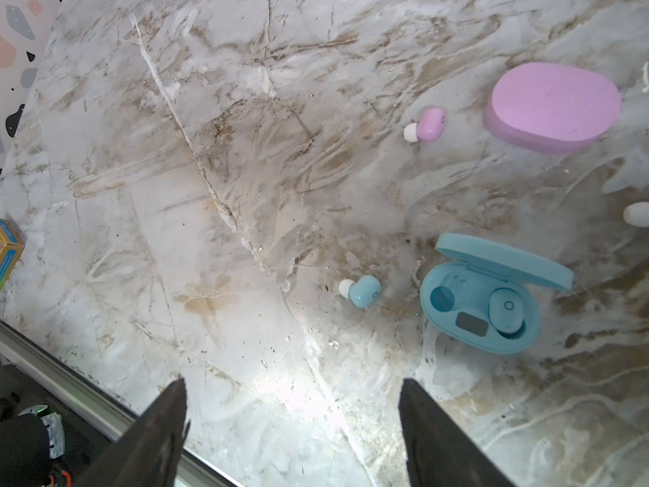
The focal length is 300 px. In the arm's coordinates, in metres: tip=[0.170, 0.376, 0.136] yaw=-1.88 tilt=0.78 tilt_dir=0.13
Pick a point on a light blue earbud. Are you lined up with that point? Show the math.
Light blue earbud: at (362, 291)
Going straight down, the gripper lands at: (357, 344)
Gap right in the picture ≈ 0.009 m
Gap up in the picture ≈ 0.032 m
Picture right, in the arm's axes = (cos(yaw), sin(yaw)) = (cos(-1.88), sin(-1.88)) = (-0.304, -0.953)
Picture up, in the arm's axes = (-sin(yaw), cos(yaw)) = (0.953, -0.304)
Move = gap right · picture right + gap up · picture up = 0.009 · (-0.304, -0.953) + 0.032 · (0.953, -0.304) = (0.028, -0.018) m
New position = tip + move = (0.170, 0.376) + (0.028, -0.018) = (0.198, 0.358) m
Distance to move = √(0.028² + (-0.018)²) = 0.033 m
Lined up (within 0.02 m)? 0.033 ≥ 0.02, so no
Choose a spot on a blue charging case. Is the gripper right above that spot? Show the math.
Blue charging case: at (477, 301)
Going straight down, the gripper lands at: (357, 344)
Gap right in the picture ≈ 0.071 m
Gap up in the picture ≈ 0.026 m
Picture right, in the arm's axes = (cos(yaw), sin(yaw)) = (cos(-1.88), sin(-1.88)) = (-0.304, -0.953)
Picture up, in the arm's axes = (-sin(yaw), cos(yaw)) = (0.953, -0.304)
Move = gap right · picture right + gap up · picture up = 0.071 · (-0.304, -0.953) + 0.026 · (0.953, -0.304) = (0.003, -0.076) m
New position = tip + move = (0.170, 0.376) + (0.003, -0.076) = (0.173, 0.300) m
Distance to move = √(0.003² + (-0.076)²) = 0.076 m
Lined up (within 0.02 m)? 0.076 ≥ 0.02, so no
